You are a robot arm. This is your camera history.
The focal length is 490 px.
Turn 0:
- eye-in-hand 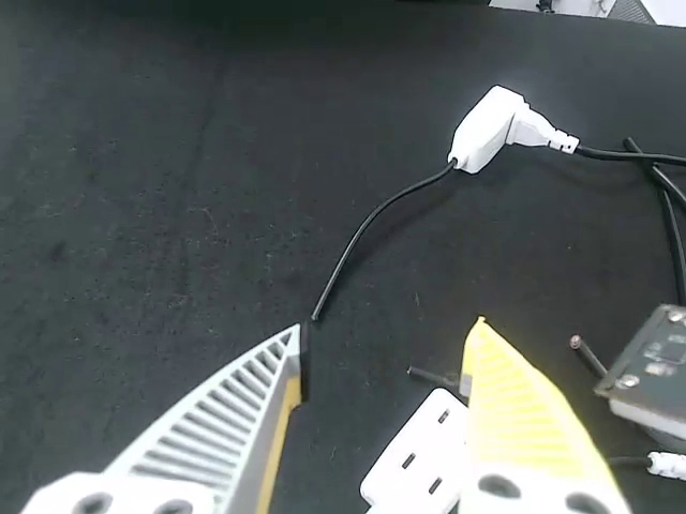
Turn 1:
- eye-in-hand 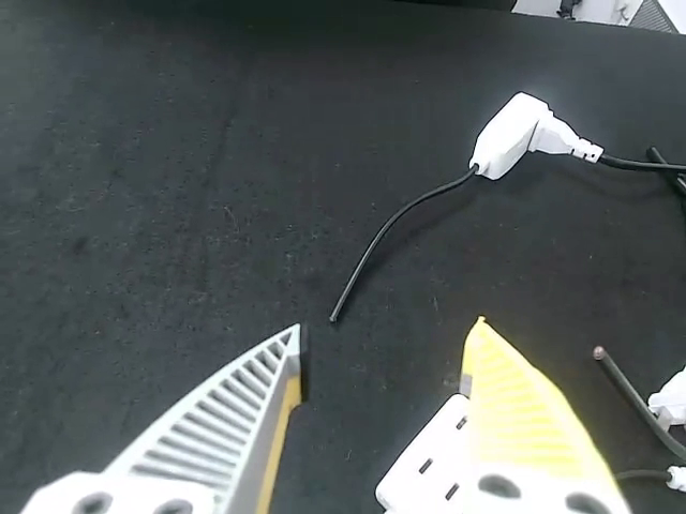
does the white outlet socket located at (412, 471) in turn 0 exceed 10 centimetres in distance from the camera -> yes
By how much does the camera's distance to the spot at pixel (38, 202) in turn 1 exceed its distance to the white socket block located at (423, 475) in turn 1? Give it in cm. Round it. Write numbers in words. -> eight centimetres
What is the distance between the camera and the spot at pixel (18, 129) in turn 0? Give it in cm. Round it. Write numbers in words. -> twenty-eight centimetres
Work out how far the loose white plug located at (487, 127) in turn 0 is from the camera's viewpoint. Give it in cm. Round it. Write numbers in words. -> twenty-eight centimetres
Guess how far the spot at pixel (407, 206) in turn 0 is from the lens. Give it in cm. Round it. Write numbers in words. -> twenty-seven centimetres
